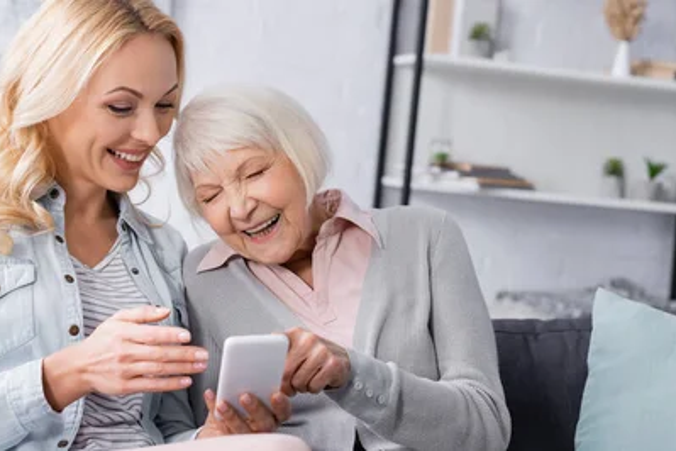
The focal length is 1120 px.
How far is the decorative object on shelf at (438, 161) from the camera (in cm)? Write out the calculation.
Edges: (440, 137), (440, 179)
Real size ≈ 12.9 cm
Size in pixels = 179 − 137 = 42 px
Distance = focal length × real size ÷ size in pixels = 1120 × 12.9 ÷ 42 = 344.0 cm
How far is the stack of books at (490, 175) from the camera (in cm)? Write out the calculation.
Edges: (446, 165), (534, 187)
Real size ≈ 28.2 cm
Size in pixels = √((534 − 446)² + (187 − 165)²) = 91 px
Distance = focal length × real size ÷ size in pixels = 1120 × 28.2 ÷ 91 = 347.1 cm
